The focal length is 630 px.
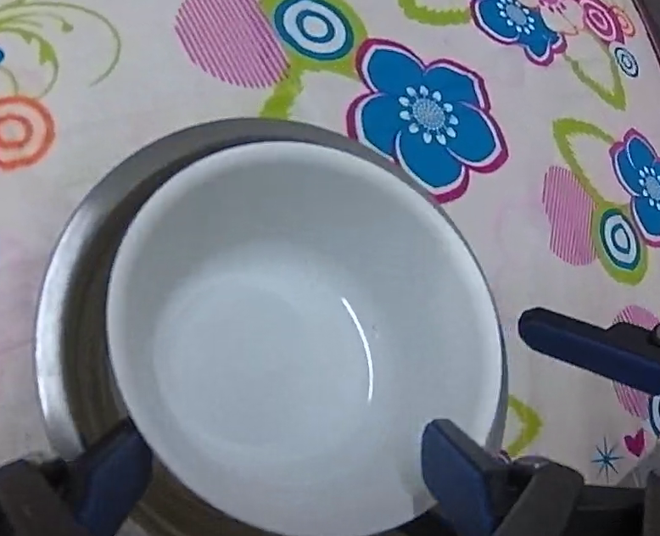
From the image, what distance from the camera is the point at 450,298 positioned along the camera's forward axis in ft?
0.612

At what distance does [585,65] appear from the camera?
365mm

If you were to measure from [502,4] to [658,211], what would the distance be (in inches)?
6.18

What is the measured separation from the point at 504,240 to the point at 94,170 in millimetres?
178

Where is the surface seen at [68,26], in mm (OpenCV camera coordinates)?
(-100, -94, 217)

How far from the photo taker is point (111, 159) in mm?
210

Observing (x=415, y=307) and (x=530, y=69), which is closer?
(x=415, y=307)

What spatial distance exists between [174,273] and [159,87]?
0.091 metres

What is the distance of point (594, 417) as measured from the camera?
0.899 feet

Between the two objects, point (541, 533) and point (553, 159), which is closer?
point (541, 533)

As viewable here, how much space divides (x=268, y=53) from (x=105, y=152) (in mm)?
85

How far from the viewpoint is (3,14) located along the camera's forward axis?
206 mm

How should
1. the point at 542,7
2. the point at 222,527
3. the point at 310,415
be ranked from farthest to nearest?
the point at 542,7 → the point at 310,415 → the point at 222,527

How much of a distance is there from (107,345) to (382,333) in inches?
3.35

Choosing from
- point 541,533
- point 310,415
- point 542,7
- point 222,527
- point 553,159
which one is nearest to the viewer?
point 541,533

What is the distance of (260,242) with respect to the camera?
188 millimetres

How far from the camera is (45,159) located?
0.198 meters

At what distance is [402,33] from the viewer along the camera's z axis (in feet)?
0.970

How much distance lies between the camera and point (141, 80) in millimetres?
224

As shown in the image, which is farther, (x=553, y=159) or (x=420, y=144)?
(x=553, y=159)

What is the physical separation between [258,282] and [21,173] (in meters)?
0.089

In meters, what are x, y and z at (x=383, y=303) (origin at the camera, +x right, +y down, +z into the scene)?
(0.017, 0.011, 0.195)

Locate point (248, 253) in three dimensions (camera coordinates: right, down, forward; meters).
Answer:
(-0.024, -0.004, 0.189)
